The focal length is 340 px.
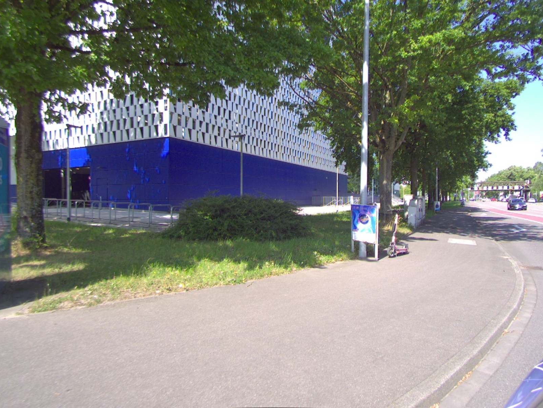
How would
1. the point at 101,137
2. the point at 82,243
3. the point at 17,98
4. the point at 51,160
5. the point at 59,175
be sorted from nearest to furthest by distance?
the point at 17,98
the point at 82,243
the point at 101,137
the point at 51,160
the point at 59,175

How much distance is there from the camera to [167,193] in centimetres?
2195

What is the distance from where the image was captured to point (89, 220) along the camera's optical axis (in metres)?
15.4

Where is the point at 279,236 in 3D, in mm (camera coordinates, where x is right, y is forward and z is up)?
(246, 10534, -985)

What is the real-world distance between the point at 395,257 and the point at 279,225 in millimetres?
3717

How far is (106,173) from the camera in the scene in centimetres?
2487

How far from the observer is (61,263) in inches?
257

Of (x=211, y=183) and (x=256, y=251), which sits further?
(x=211, y=183)

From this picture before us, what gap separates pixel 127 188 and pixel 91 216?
6.25 meters

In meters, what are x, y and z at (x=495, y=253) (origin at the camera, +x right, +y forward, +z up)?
(6.21, 9.27, -1.30)

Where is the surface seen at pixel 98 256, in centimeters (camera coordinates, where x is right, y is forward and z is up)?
(-375, 738, -110)

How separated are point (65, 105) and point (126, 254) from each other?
11.5ft

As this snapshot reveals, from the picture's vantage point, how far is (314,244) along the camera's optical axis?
915cm

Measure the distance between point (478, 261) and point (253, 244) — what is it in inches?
214

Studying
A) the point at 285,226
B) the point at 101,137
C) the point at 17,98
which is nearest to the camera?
the point at 17,98

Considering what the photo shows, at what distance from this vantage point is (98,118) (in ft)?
82.2

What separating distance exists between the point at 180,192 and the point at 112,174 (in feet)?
19.2

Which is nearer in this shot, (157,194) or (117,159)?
(157,194)

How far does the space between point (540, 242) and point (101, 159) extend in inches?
1034

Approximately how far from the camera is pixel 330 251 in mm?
8065

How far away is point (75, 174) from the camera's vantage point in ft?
131

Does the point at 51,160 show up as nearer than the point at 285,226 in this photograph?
No

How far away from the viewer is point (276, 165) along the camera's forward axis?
34794 mm
